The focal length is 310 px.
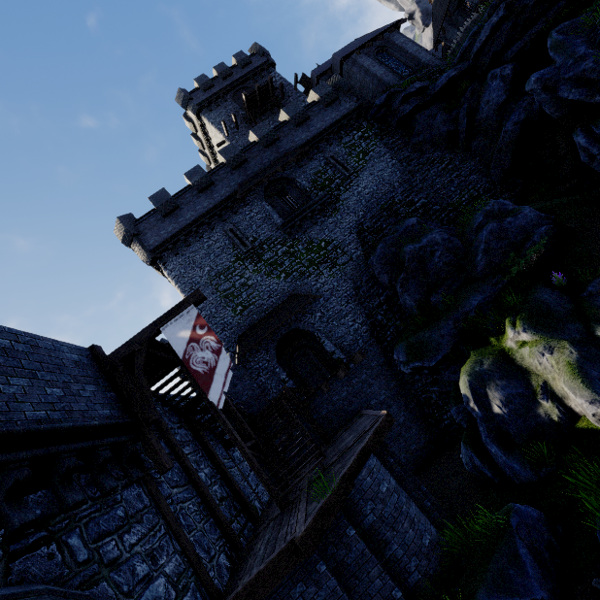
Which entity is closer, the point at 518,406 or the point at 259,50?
the point at 518,406

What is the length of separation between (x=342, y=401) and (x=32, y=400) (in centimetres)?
1448

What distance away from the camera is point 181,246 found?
21.4 metres

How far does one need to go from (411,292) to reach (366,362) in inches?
190

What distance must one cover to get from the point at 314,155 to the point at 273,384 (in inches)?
663

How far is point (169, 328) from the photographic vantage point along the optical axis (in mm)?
8517

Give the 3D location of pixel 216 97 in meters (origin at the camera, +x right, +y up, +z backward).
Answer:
(-8.82, 21.49, -33.11)

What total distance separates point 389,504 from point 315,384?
15.8 m

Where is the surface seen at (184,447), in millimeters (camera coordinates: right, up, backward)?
(-3977, -5079, -10663)

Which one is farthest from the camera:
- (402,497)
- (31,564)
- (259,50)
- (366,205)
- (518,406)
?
(259,50)

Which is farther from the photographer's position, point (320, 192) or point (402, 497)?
point (320, 192)

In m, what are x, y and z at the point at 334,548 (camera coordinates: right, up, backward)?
(0.80, -5.77, -7.18)

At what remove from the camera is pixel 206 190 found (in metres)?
22.3

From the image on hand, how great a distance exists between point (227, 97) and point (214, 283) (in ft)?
80.5

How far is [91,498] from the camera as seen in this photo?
5835 mm

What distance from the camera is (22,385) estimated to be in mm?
5598

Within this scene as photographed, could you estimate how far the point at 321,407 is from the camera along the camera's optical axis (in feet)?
57.2

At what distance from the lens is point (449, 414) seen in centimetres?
1560

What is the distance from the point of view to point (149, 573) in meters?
5.77

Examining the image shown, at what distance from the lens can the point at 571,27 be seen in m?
16.1

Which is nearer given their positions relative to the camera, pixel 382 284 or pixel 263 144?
pixel 382 284

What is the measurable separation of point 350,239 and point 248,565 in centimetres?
1773

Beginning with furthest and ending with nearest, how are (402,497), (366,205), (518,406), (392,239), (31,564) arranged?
(366,205) > (392,239) > (518,406) > (402,497) > (31,564)
